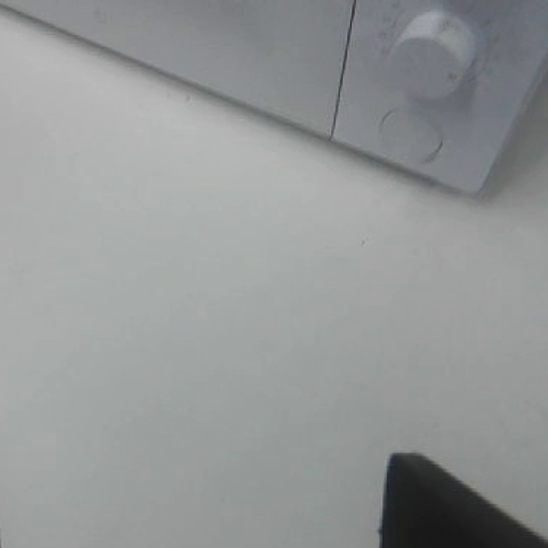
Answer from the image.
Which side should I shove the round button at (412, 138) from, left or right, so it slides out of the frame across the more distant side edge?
right
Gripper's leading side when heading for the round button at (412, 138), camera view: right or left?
right
